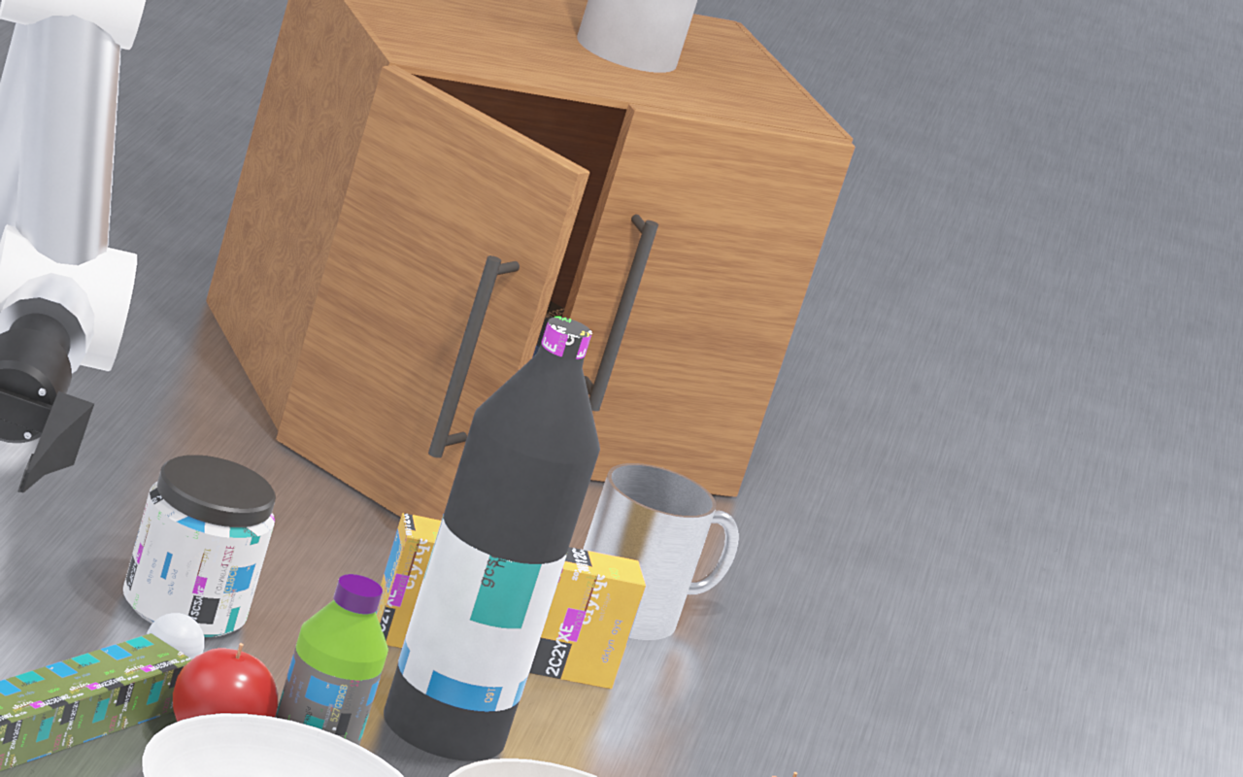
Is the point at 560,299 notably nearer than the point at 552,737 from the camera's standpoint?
No

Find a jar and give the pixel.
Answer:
(201,543)

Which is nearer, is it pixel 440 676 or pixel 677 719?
pixel 440 676

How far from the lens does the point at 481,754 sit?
2590 mm

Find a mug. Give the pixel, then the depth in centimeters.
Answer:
(659, 538), 280.6 centimeters

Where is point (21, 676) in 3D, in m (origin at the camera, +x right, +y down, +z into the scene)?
(-0.386, 0.185, 2.433)

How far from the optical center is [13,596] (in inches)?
102.77

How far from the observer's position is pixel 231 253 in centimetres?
314.8

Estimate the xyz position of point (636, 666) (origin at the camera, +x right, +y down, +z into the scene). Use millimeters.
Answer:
(11, 206, 2797)

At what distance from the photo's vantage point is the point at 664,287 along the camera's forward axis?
302.1 centimetres

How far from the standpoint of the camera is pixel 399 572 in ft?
8.81

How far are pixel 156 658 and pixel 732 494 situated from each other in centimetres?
74.9

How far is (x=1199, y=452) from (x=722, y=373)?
0.68 metres

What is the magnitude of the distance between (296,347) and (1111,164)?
1.62m

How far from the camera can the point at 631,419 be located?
3.07 m

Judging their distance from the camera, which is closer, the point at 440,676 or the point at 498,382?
the point at 440,676

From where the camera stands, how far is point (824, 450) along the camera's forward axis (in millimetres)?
3296

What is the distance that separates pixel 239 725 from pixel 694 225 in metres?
0.72

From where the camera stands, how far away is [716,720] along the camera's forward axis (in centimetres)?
275.5
